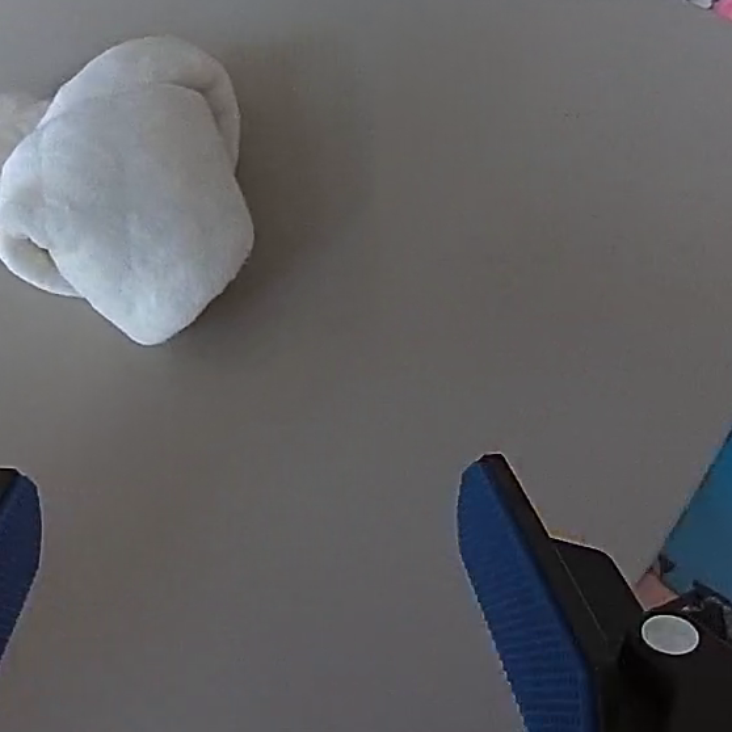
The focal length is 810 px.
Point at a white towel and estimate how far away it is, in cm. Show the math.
Position in the image: (121, 202)
Edges: (45, 111), (240, 266)
Size in the image = sqrt((240 - 45)^2 + (266 - 111)^2) = 249 px
True size ≈ 6.4 cm
Distance = focal length * true size / size in the image = 810 * 6.4 / 249 = 20.8 cm
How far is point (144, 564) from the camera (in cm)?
19.8
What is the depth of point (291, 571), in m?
0.188
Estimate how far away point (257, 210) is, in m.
0.247
